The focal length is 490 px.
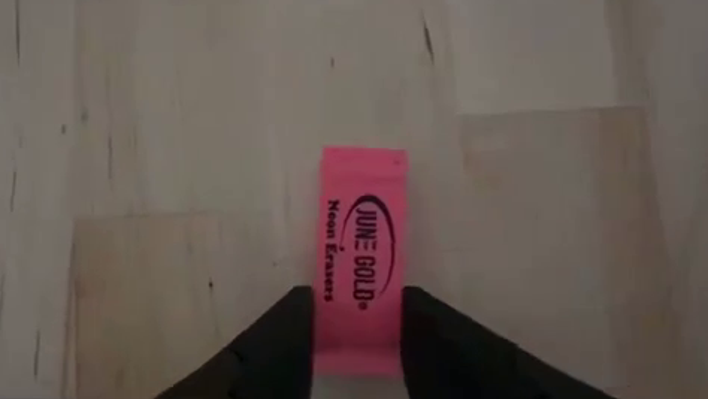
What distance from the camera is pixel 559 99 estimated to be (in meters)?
0.121

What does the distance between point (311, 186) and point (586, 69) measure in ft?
0.239

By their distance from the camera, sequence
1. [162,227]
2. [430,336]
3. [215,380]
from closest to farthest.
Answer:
[215,380] → [430,336] → [162,227]

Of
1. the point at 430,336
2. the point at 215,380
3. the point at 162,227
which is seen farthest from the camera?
the point at 162,227

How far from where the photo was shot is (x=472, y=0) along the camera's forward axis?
0.123 meters

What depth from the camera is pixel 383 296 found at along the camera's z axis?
0.096 meters

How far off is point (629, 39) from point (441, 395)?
0.100m

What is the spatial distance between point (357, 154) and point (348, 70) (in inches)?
1.07

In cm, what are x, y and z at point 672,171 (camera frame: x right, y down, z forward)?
(7.6, -0.7, 12.1)

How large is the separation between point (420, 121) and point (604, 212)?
48mm

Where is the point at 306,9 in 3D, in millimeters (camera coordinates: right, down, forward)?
(-12, -46, 119)

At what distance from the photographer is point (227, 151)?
4.40 inches

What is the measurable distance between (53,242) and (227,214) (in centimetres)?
4.0

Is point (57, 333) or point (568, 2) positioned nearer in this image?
point (57, 333)

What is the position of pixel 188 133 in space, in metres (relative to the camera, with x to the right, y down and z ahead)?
(-0.039, -0.015, 0.112)

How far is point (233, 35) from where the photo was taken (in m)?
0.117

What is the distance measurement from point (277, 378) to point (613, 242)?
3.54 inches

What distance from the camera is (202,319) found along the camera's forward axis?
10.5 cm

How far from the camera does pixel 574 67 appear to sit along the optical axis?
12.3cm

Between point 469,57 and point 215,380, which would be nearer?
point 215,380

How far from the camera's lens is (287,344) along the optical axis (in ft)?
0.243

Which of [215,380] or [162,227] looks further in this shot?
[162,227]

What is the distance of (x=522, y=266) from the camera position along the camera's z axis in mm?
114
